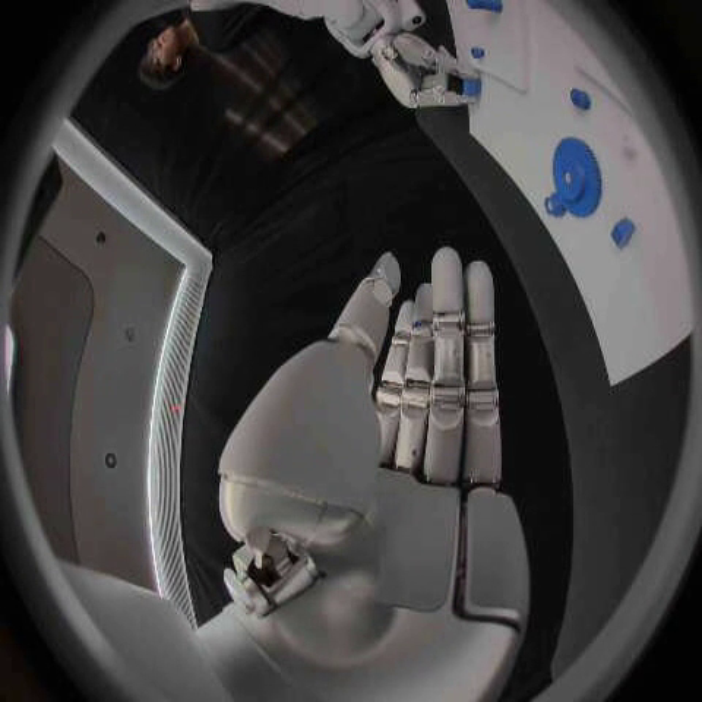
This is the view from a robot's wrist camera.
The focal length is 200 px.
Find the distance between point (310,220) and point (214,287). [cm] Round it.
91 centimetres
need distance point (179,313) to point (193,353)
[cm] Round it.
27 centimetres
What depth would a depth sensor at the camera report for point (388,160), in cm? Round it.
95 centimetres
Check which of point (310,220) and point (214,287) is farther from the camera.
point (214,287)
